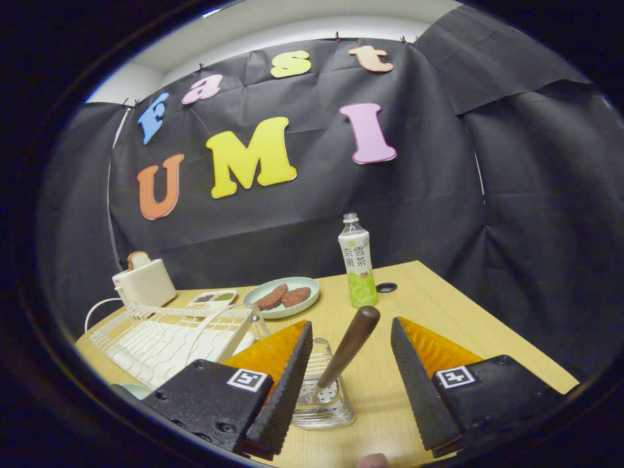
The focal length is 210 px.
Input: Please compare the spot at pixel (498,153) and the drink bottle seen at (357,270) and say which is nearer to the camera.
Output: the drink bottle seen at (357,270)
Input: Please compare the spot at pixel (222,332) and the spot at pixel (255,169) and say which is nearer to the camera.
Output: the spot at pixel (222,332)
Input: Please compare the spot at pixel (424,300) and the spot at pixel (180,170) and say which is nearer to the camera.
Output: the spot at pixel (424,300)
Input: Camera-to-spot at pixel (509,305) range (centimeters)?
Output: roughly 49.5 cm
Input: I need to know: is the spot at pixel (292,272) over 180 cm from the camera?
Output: no
